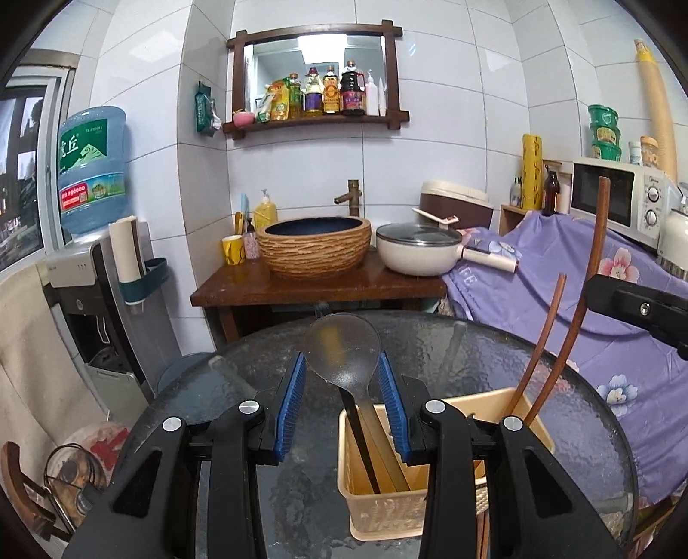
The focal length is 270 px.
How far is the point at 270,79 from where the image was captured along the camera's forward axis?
0.853 m

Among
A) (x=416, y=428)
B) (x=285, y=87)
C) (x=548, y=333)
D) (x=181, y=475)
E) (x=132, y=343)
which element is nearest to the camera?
(x=181, y=475)

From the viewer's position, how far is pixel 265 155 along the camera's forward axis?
994 mm

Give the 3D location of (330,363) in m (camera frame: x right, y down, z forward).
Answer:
(-0.006, 0.034, 0.116)

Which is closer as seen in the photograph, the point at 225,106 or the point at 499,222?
the point at 225,106

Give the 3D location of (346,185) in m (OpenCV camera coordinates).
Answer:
(0.011, -0.440, 1.061)

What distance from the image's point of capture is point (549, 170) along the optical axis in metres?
0.777

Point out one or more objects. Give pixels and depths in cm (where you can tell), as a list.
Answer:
- basin [316,245]: 72.1 cm
- brown chopstick [538,353]: 15.5 cm
- metal spoon [343,349]: 11.6 cm
- pot [417,254]: 72.5 cm
- beige utensil holder [379,512]: 12.3 cm
- black chopstick [360,443]

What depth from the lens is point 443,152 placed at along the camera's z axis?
1.005 meters

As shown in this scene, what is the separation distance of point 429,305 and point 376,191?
0.563 m

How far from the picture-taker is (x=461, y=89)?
0.867 m

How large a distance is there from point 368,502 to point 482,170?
131.0 cm

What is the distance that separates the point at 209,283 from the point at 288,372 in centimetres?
84.9

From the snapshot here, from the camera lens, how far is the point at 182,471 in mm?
49

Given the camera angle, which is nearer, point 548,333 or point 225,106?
point 548,333

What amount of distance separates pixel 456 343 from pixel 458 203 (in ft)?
1.933

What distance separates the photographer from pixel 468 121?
93.7cm

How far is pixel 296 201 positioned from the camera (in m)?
1.081
